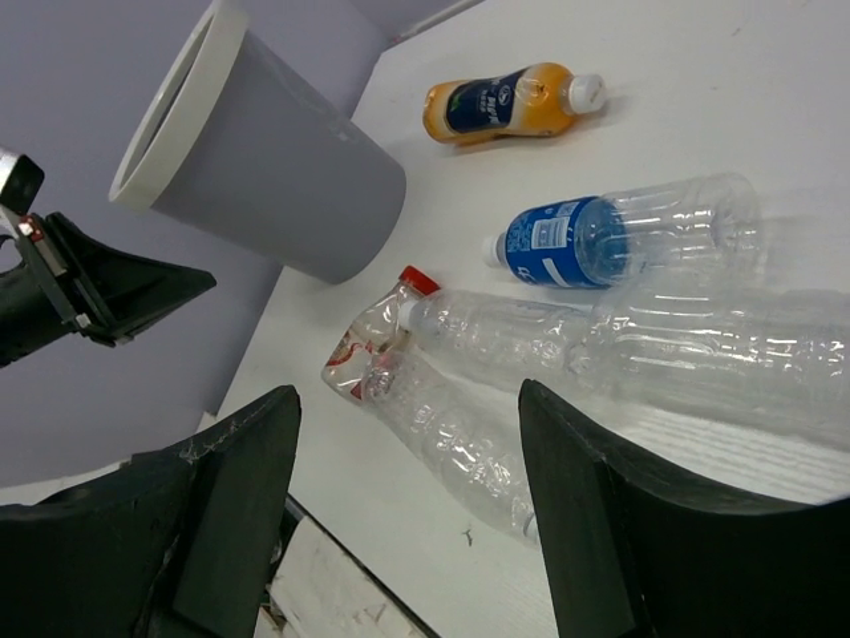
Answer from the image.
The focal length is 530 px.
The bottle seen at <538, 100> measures 5.5 centimetres across.
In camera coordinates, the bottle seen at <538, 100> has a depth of 46.2 centimetres.
